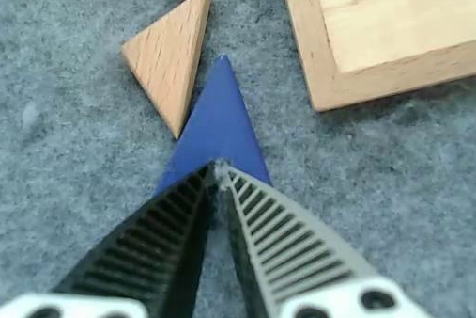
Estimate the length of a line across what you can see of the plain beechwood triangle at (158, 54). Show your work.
Physical size ≈ 2.4 cm
Edges: (122, 46), (198, 63)
Apparent size = √((198 − 122)² + (63 − 46)²) = 78 px
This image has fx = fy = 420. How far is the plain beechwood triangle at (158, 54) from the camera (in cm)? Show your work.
Distance = focal length × physical size ÷ apparent size = 420 × 2.4 ÷ 78 = 12.9 cm
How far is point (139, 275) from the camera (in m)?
0.085
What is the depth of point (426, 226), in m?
0.127
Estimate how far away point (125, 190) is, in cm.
14.0
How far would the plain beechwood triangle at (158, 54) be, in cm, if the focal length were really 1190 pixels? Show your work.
Distance = focal length × physical size ÷ apparent size = 1190 × 2.4 ÷ 78 = 36.6 cm
